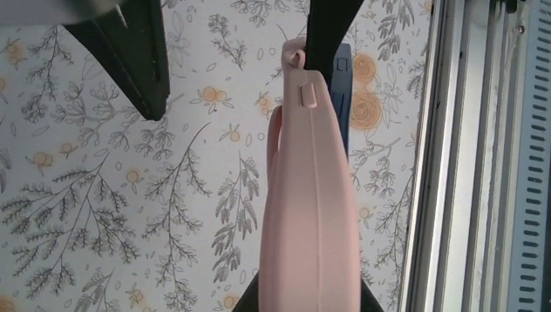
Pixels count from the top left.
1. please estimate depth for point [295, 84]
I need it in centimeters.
Close to 9.0 cm.
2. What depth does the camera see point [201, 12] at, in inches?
The depth is 13.2 in.
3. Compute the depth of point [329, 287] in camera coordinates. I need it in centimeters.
About 5.9 cm from the camera.
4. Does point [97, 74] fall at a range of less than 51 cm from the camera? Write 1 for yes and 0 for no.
1
